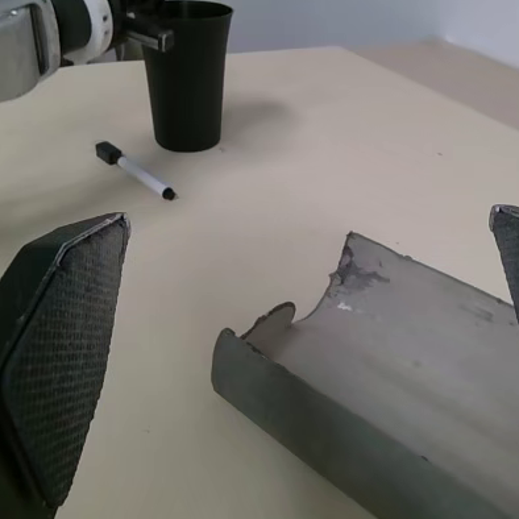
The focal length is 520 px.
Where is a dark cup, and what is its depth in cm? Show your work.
Pixel: (198, 111)
Edges: (147, 72), (223, 79)
Size in pixels = √((223 − 147)² + (79 − 72)²) = 76 px
Physical size ≈ 6.3 cm
Distance = focal length × physical size / size in pixels = 520 × 6.3 / 76 = 43.1 cm
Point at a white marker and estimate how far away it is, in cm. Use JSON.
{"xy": [109, 153], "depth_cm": 41.8}
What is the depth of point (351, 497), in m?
0.196
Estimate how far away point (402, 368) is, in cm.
25.1
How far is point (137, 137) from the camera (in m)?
0.471
